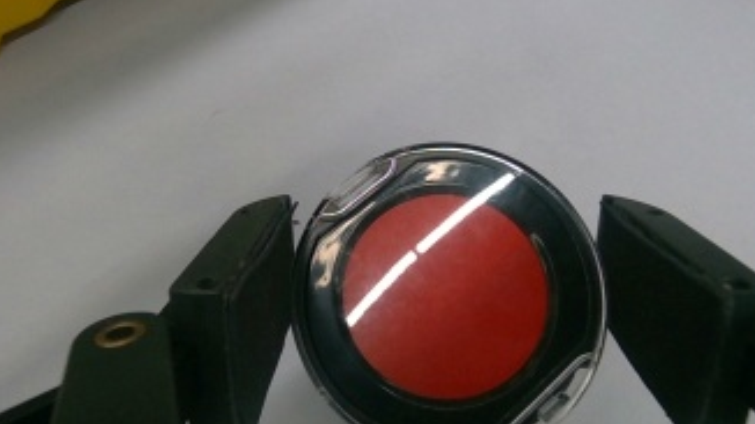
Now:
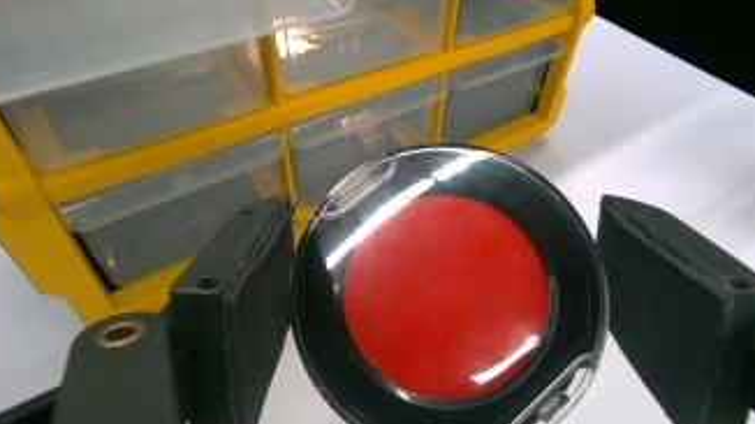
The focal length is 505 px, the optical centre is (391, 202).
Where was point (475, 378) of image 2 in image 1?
moved
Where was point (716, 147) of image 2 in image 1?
out of view
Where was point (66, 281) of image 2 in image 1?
out of view
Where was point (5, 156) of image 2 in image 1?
out of view
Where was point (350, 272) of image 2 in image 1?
moved
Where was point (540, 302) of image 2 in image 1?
moved
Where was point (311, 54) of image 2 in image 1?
out of view
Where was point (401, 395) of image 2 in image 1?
moved
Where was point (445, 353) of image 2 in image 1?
moved
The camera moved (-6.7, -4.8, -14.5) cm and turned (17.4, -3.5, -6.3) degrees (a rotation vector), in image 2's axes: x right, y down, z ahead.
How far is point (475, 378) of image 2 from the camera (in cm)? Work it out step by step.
Same point in image 1: it moved, so can't triangulate
Depth ≈ 7.9 cm
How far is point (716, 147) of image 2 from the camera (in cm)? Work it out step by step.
Same point in image 1: out of view, so can't triangulate
Depth ≈ 47.4 cm
